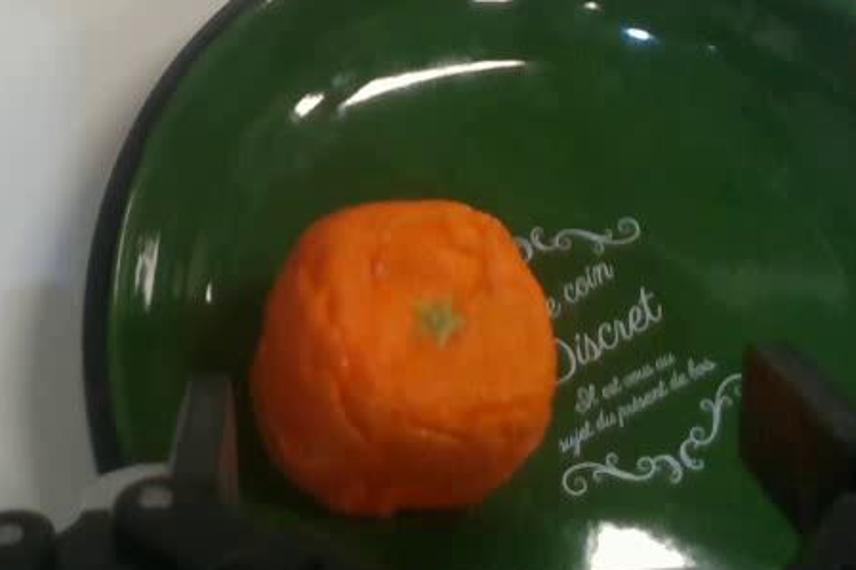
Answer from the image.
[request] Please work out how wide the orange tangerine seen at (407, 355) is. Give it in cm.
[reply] About 6.1cm, judging by the image.
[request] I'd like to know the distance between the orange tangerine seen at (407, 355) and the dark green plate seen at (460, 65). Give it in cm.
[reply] I'd say 10.4cm.
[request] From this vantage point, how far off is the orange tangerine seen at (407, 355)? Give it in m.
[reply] About 0.216m from the camera.
